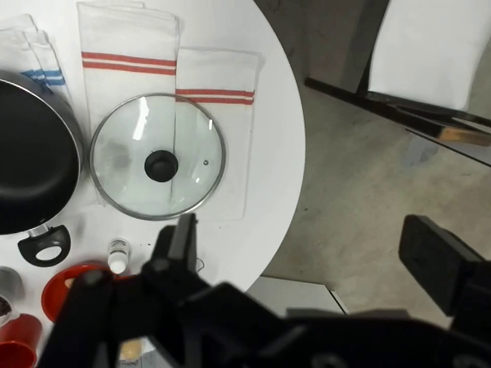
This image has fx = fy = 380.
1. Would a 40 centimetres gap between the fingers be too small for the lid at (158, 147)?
No
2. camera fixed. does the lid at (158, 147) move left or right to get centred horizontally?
Right
